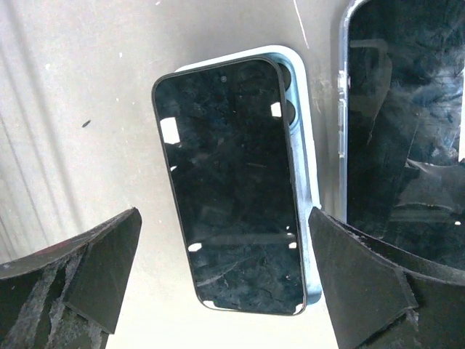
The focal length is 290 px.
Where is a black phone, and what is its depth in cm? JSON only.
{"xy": [221, 118], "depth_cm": 14.6}
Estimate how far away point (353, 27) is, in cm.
12.2
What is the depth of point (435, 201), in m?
0.133
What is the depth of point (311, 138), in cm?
15.1
